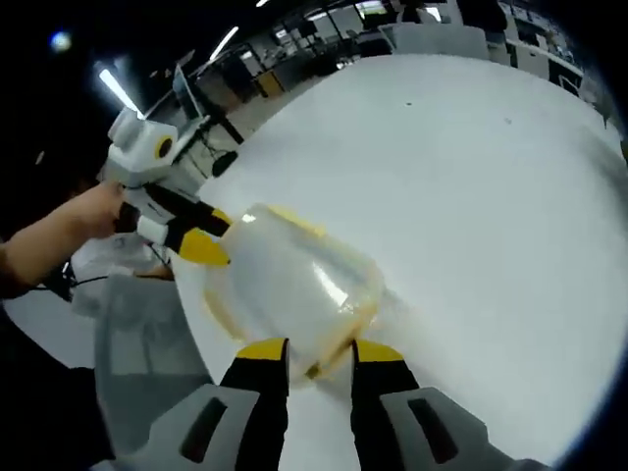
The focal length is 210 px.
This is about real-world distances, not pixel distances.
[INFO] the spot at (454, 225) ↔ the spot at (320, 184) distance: 0.20 meters
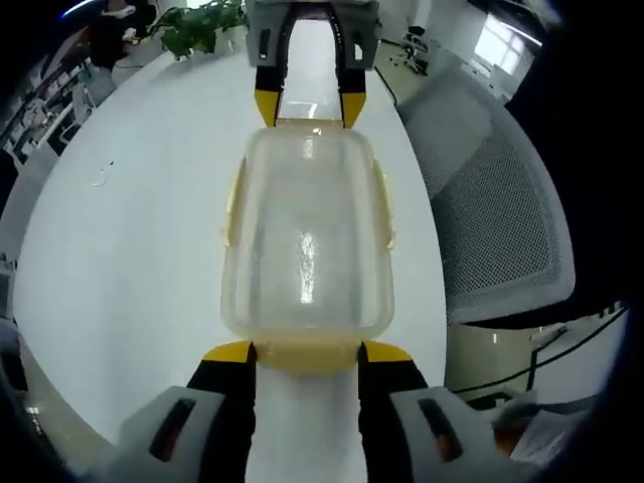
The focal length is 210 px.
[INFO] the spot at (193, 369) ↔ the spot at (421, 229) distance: 0.31 meters
